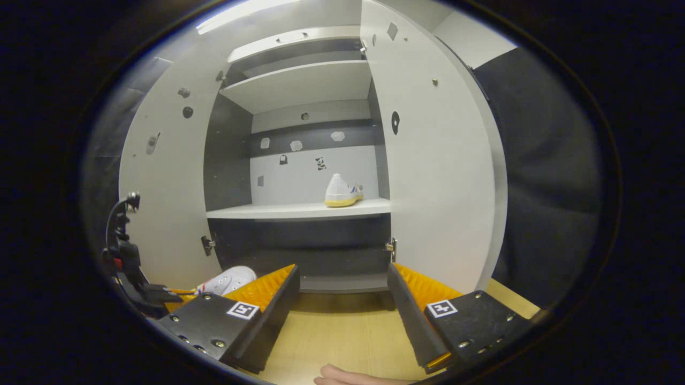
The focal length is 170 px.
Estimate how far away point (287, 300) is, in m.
0.100
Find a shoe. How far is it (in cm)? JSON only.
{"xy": [343, 194], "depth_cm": 35.8}
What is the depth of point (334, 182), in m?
0.365
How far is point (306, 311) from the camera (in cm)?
39.2
